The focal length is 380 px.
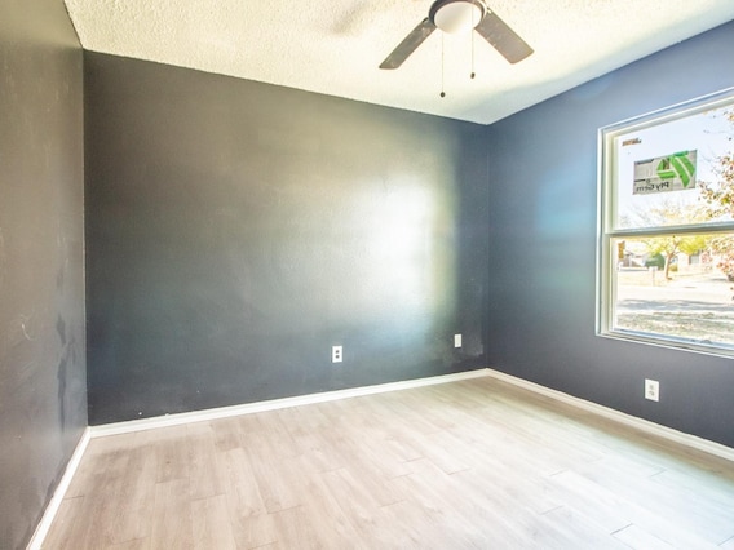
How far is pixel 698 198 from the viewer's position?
2.31 meters

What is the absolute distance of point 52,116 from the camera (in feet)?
6.17

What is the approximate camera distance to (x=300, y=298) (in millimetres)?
3107

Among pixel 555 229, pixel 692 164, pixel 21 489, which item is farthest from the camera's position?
pixel 555 229

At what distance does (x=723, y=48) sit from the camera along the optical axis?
2.14m

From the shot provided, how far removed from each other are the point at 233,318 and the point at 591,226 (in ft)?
9.31

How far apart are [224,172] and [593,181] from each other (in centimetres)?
281

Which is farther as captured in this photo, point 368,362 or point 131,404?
point 368,362

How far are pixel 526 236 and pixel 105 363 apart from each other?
3.44 meters

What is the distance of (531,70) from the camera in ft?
8.96

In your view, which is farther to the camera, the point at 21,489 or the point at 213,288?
the point at 213,288

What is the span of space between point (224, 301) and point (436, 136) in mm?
2425

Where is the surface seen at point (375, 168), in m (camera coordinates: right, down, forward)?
(0.08, -0.94, 3.36)

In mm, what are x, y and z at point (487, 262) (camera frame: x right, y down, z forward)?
(1252, -126, 3889)

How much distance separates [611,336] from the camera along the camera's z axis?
2.77 metres

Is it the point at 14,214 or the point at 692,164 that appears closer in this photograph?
the point at 14,214

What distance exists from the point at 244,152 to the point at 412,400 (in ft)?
7.81

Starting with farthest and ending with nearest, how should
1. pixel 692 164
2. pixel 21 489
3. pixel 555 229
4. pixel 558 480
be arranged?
pixel 555 229 > pixel 692 164 > pixel 558 480 > pixel 21 489

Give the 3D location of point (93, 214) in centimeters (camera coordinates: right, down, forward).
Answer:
(-178, -39, 256)

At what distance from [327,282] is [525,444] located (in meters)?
1.86

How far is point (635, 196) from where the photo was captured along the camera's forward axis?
268 centimetres

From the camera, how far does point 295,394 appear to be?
10.1ft

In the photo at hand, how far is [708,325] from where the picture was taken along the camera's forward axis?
2.27 m
